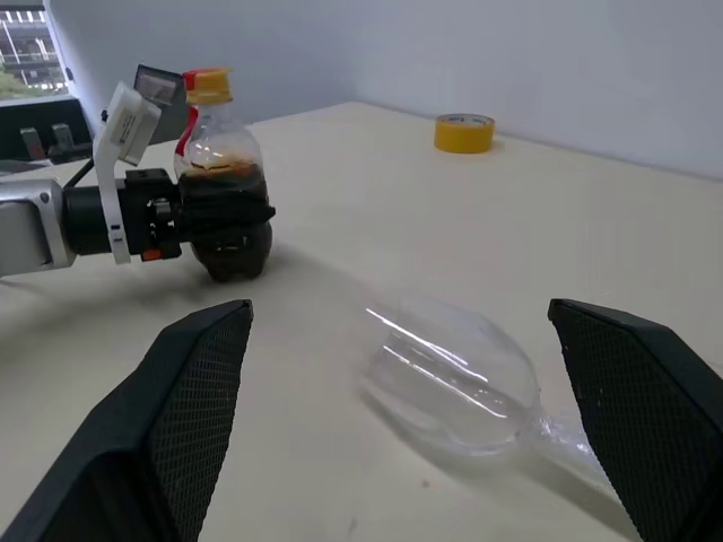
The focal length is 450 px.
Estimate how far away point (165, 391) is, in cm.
6.3
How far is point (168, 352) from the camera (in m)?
0.070
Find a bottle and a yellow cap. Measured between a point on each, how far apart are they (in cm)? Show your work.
Bottle: at (217, 160), depth: about 32.4 cm
Yellow cap: at (207, 85), depth: about 30.9 cm
Gap across the image: about 4.9 cm
Depth gap = 32.4 - 30.9 = 1.5 cm
Straight-line distance = sqrt(gap across the image^2 + depth gap^2) = sqrt(4.9^2 + 1.5^2) = 5.1 cm
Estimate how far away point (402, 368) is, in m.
0.287
